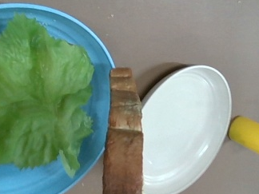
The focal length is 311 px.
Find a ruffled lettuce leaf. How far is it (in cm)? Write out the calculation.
Pixel: (17, 100)
Opposite edges: (0, 163), (47, 31)
Apparent span = sqrt((47 - 0)^2 + (163 - 31)^2) = 140 px
Physical span: about 11.0 cm
Distance = focal length * physical span / apparent span = 311 * 11.0 / 140 = 24.4 cm
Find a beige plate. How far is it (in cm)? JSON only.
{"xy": [185, 128], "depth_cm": 48.2}
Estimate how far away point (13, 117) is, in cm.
23.9
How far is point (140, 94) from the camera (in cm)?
40.0
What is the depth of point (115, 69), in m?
0.19
